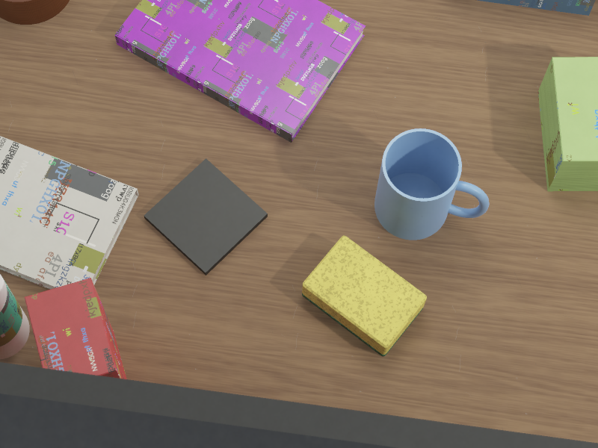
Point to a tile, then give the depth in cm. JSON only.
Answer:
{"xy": [205, 216], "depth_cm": 131.6}

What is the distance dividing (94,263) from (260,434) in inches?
20.66

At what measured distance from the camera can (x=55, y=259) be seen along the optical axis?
4.220ft

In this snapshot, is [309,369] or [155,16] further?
[155,16]

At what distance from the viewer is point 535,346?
1279mm

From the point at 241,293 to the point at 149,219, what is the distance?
125 millimetres

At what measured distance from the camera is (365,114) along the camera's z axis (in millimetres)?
1372

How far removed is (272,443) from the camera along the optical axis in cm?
82.4

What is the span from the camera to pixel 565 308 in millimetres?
1294

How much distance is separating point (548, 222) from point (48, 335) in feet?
1.78

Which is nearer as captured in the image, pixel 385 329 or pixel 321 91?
pixel 385 329

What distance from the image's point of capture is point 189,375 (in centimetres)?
126.2

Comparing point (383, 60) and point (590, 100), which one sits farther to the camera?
point (383, 60)

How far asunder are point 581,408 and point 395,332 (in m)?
0.20

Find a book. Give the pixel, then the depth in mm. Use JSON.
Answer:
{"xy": [247, 52], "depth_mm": 1373}

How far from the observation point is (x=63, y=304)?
111.2 cm

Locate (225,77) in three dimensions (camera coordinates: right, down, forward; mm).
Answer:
(-80, -159, 1362)

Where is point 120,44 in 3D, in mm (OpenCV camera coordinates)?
(-197, -199, 1392)

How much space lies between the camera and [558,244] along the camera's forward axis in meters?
1.32
